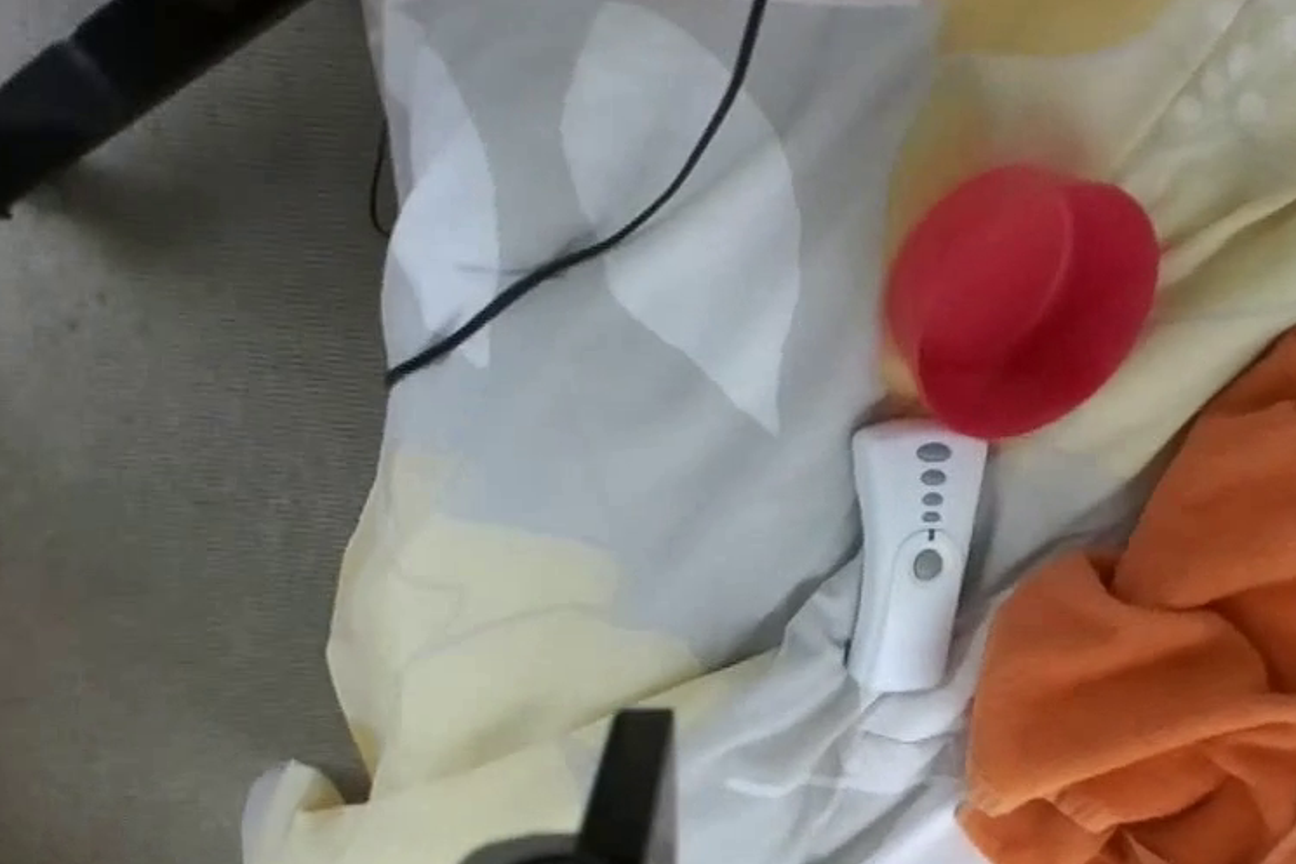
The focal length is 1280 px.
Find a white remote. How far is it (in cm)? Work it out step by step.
Position in the image: (922, 463)
Endpoints: (913, 690), (920, 420)
Size in the image = √((920 - 913)² + (690 - 420)²) = 270 px
Actual size ≈ 13.0 cm
Depth = focal length · actual size / size in the image = 1280 · 13.0 / 270 = 61.6 cm
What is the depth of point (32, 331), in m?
1.20
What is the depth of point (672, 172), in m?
0.53
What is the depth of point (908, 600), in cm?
59.3
